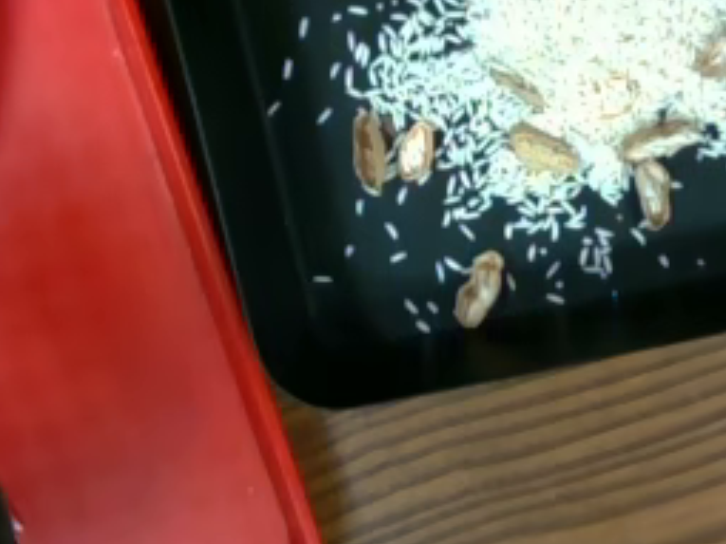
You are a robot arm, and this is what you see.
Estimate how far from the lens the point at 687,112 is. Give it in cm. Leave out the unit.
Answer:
29.5
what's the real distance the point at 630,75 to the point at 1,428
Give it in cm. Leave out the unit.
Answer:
26.1
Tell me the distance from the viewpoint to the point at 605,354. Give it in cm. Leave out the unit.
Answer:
28.9
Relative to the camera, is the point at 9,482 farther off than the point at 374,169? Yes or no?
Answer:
Yes
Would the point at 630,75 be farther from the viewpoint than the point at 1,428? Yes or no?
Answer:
No
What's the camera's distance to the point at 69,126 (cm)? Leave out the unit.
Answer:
33.4
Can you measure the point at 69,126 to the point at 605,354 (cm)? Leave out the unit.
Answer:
20.1
